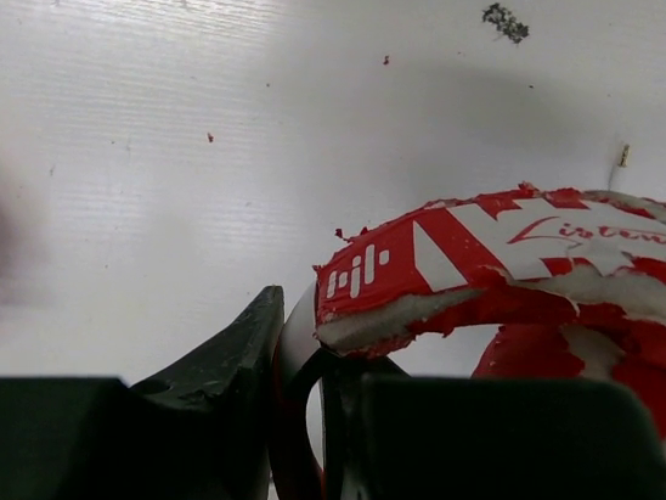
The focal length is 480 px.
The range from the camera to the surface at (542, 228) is 8.1 cm.
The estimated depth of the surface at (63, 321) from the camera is 33.6 cm.
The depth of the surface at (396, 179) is 30.1 cm.
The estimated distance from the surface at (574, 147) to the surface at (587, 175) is 2.3 cm.
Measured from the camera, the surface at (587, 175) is 30.8 cm away.
